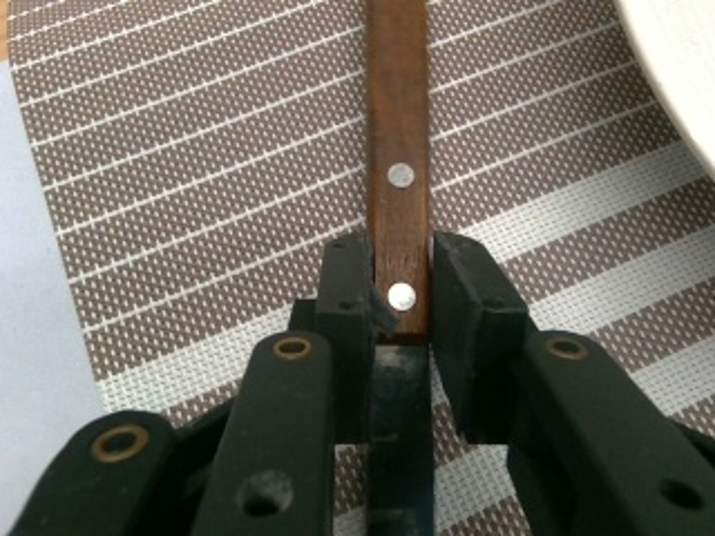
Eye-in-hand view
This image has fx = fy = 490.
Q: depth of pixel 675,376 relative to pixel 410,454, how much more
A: around 20 mm
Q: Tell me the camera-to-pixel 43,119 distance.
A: around 126 mm
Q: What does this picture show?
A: Black gripper fingers are holding an object with a brown wooden handle over a brown and white striped woven mat, with the edge of a white rounded item at the top right.
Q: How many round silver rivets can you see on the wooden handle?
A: There are two silver rivets on the handle.
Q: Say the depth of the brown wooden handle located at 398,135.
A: around 103 mm
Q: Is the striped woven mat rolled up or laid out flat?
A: Laid out flat
